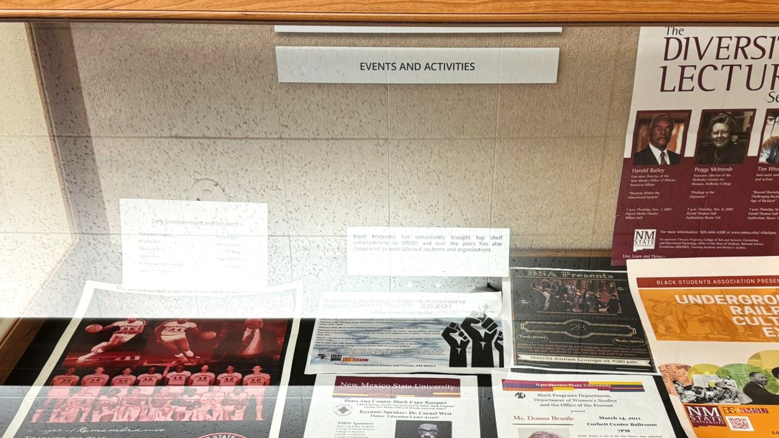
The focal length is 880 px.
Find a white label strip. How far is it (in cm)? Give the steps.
Pixel: (416, 64)
Opposite edges: (279, 64), (558, 64)
Span in pixels = 558 - 279 = 279 px
True span ≈ 38.4 cm
Depth = focal length · true span / span in pixels = 880 · 38.4 / 279 = 121.1 cm
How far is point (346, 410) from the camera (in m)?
1.046
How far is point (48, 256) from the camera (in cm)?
125.2
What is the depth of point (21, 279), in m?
1.215
